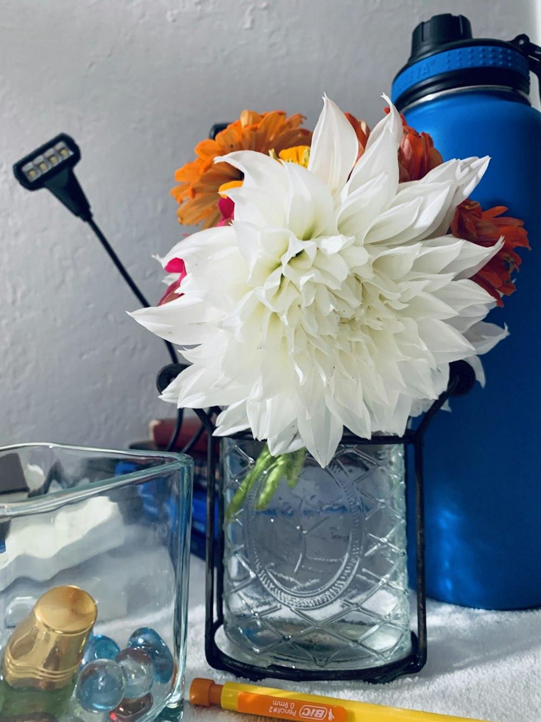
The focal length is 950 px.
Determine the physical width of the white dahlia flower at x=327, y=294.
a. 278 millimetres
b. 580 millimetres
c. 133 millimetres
c. 133 millimetres
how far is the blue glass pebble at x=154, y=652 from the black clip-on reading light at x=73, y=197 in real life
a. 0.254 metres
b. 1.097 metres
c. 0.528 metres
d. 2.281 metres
a. 0.254 metres
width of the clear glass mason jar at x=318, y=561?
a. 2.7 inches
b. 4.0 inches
a. 2.7 inches
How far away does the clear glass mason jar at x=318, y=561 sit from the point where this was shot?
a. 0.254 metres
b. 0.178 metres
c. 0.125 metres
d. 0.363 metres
d. 0.363 metres
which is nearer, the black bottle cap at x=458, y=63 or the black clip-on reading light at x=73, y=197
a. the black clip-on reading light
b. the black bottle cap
b. the black bottle cap
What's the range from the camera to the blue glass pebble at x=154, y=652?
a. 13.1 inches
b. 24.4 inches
a. 13.1 inches
